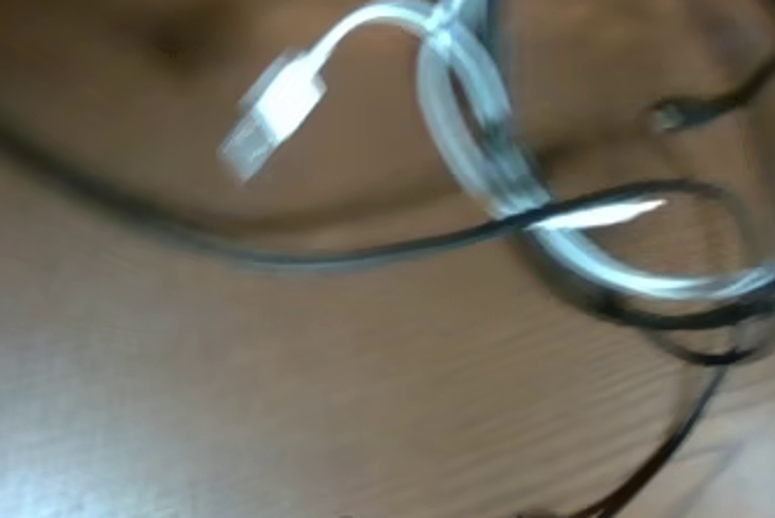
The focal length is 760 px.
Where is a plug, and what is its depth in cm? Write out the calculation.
Location: (286, 94)
Opposite edges: (226, 164), (316, 59)
Apparent span = √((316 − 226)² + (164 − 59)²) = 138 px
Physical span ≈ 4.1 cm
Distance = focal length × physical span ÷ apparent span = 760 × 4.1 ÷ 138 = 22.6 cm
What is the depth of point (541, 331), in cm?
27.2
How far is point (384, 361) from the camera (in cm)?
23.6
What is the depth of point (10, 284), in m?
0.177
